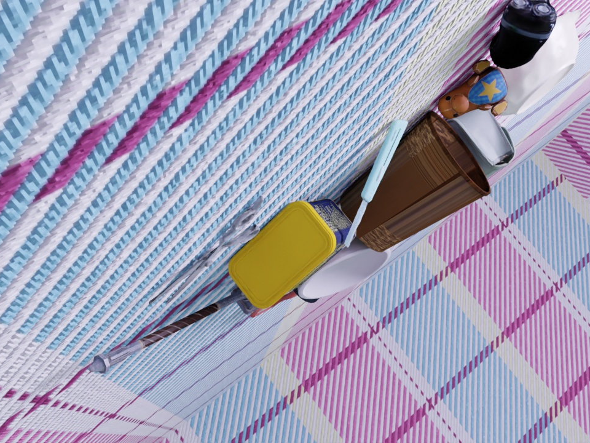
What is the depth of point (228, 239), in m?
0.578
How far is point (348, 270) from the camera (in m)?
0.820
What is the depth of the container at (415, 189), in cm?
76.1
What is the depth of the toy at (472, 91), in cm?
72.6
